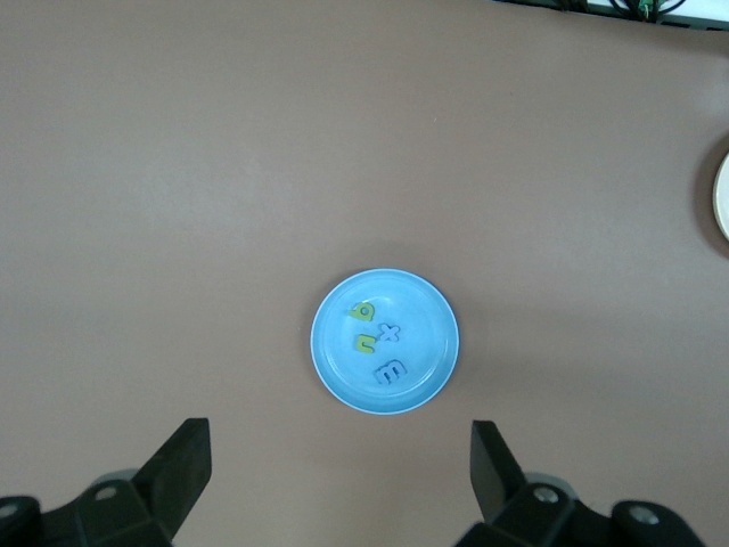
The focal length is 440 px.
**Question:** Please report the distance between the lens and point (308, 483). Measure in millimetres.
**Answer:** about 636 mm

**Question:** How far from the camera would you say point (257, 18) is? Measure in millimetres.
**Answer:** about 592 mm

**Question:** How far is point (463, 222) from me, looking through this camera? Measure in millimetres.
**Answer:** about 615 mm

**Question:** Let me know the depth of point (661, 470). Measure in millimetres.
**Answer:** about 643 mm

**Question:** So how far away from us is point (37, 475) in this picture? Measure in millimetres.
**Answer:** about 628 mm

